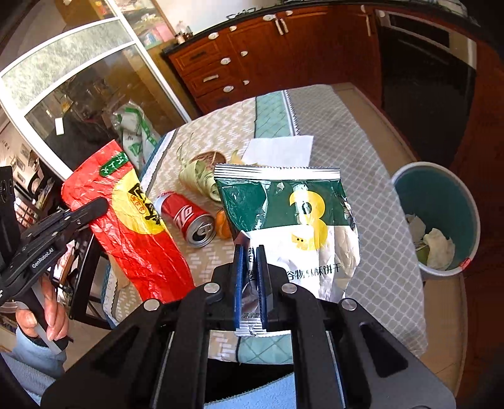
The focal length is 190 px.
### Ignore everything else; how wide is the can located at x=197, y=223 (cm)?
4.4 cm, roughly.

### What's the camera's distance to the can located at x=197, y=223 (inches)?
I'd say 10.5 in.

